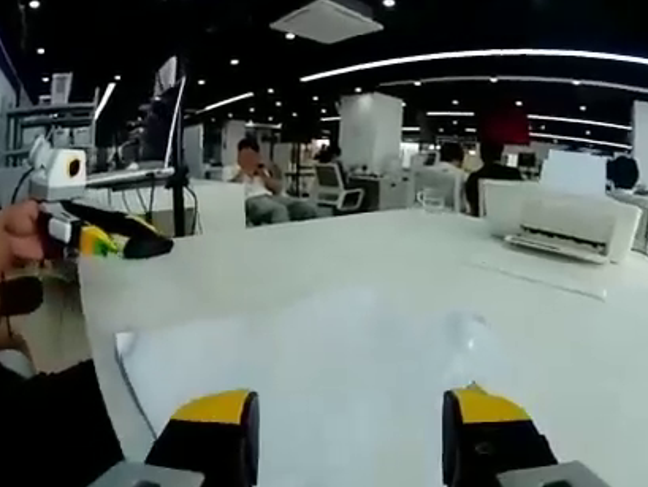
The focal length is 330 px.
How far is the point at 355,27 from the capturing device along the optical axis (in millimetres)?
3018

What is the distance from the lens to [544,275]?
0.49 m

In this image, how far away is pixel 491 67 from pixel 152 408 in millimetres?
5513

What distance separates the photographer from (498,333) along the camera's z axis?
1.008 feet

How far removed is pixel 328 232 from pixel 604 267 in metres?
0.65

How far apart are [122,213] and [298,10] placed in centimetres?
323.8

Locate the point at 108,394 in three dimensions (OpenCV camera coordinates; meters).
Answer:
(-0.164, 0.112, 0.194)

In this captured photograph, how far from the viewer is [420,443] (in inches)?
6.86

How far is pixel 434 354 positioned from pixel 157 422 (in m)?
0.23

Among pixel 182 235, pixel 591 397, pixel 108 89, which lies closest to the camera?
pixel 591 397

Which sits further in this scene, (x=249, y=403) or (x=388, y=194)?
(x=388, y=194)

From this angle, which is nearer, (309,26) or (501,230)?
(501,230)

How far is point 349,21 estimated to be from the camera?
2880 mm

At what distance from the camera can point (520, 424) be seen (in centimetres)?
6.7

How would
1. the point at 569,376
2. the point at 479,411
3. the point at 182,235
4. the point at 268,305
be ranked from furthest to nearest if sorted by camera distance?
the point at 182,235, the point at 268,305, the point at 569,376, the point at 479,411

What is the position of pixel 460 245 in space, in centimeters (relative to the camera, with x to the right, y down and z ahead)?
(30.0, 0.4, 69.7)

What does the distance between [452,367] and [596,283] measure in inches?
16.72

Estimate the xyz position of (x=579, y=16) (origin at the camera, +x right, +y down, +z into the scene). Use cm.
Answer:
(253.0, -233.9, 203.7)

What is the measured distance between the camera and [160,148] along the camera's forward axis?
80.0 centimetres

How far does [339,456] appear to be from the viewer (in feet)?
0.55

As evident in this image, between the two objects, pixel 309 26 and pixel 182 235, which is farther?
pixel 309 26

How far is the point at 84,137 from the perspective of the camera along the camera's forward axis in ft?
11.75

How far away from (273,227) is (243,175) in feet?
7.67
